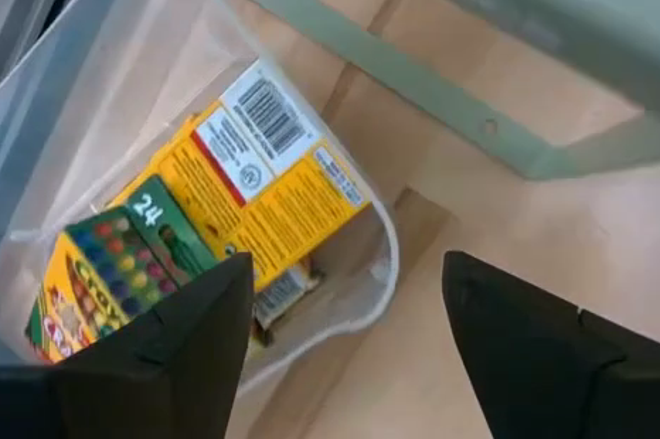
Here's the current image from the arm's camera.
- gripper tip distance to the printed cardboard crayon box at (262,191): 7.9 centimeters
